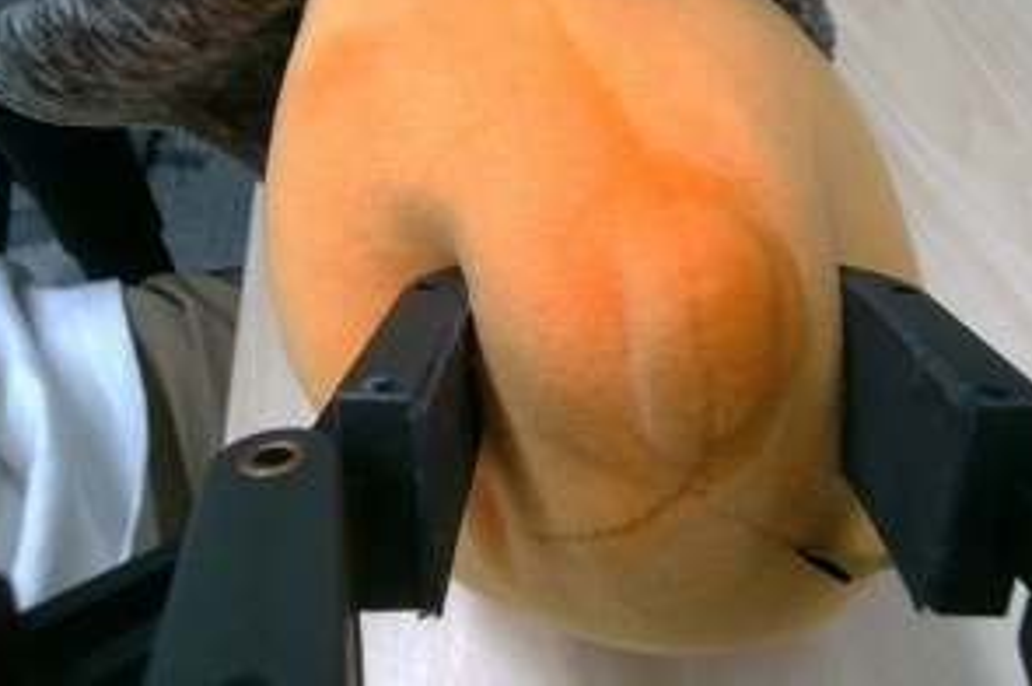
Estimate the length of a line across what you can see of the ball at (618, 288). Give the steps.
True span: about 7.7 cm
Opposite edges: (268, 245), (838, 316)
Span in pixels = sqrt((838 - 268)^2 + (316 - 245)^2) = 574 px
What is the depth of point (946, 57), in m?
0.280
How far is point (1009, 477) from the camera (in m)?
0.070
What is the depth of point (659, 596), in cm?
9.0
